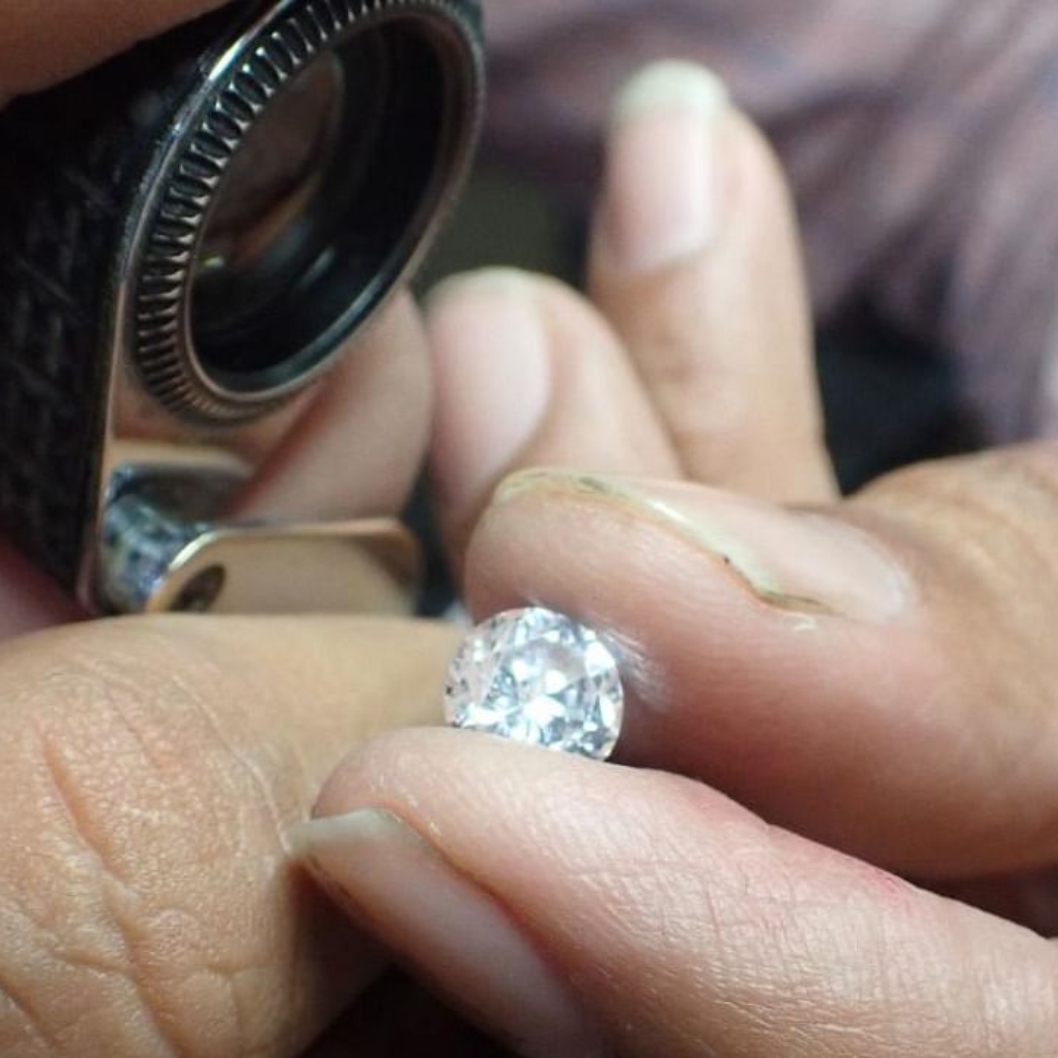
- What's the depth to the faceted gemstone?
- 3.8 inches.
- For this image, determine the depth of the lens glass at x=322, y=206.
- 4.4 inches.
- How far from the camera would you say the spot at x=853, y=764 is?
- 4.1 inches.
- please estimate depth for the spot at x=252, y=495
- 4.6 inches.
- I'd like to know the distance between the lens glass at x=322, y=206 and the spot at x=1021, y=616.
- 1.4 inches.
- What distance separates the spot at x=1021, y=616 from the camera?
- 4.2 inches.
